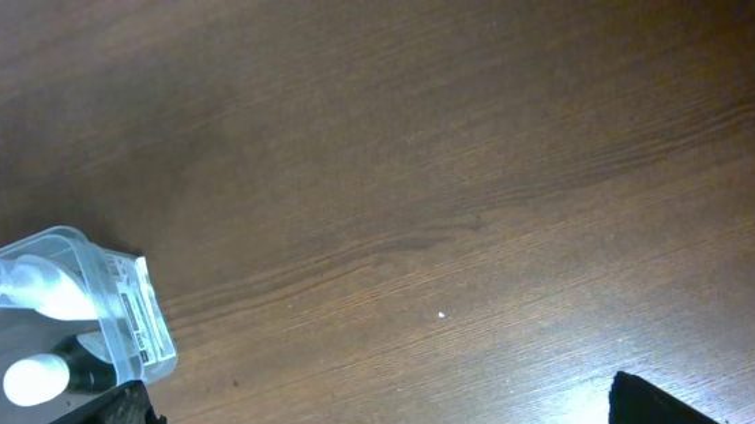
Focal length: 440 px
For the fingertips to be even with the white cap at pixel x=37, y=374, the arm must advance 15.0 cm.
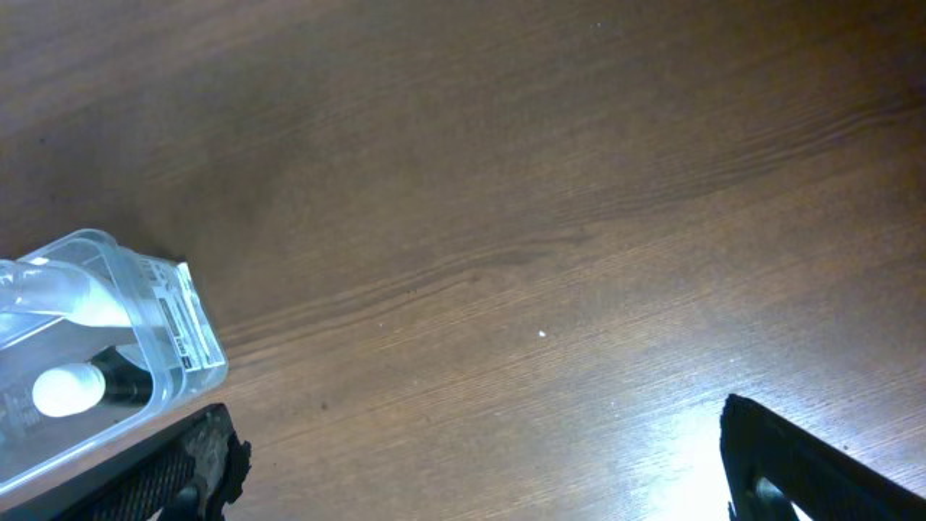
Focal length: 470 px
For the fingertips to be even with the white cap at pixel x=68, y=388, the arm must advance 15.0 cm.
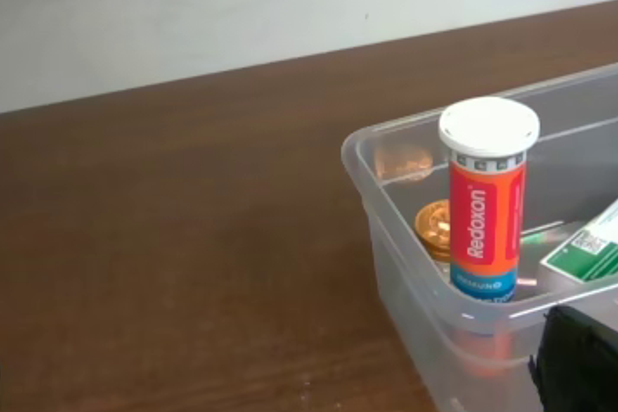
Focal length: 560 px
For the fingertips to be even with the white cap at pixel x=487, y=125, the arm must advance 11.7 cm.
